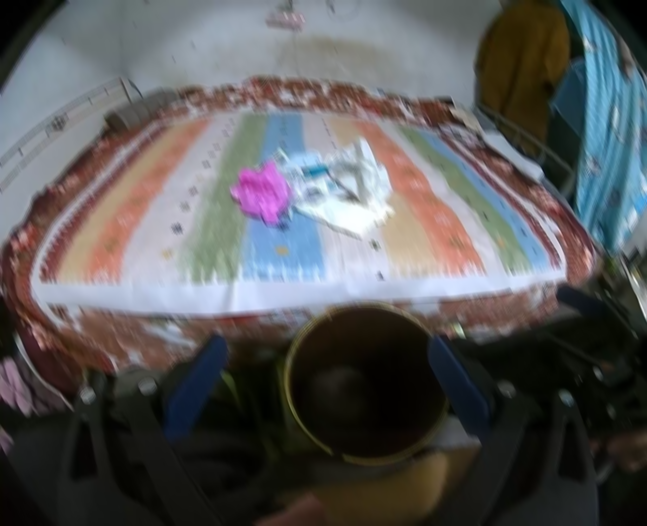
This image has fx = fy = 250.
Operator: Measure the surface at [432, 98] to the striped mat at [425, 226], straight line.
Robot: About 1237 millimetres apart.
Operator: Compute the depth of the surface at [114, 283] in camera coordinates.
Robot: 289 millimetres, roughly.
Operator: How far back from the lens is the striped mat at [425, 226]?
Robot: It's roughly 449 millimetres from the lens.
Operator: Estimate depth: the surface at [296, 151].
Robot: 599 millimetres from the camera.
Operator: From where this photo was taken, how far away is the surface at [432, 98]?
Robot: Roughly 1137 millimetres from the viewpoint.
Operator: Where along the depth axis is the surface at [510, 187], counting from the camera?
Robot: About 691 millimetres.
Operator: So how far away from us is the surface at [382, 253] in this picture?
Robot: It's roughly 382 millimetres from the lens.
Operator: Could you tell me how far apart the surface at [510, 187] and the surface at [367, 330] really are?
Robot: It's about 766 millimetres.
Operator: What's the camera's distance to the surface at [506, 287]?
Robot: The camera is 418 millimetres from the surface at [506, 287].
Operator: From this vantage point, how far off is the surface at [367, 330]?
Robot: 421 millimetres from the camera.
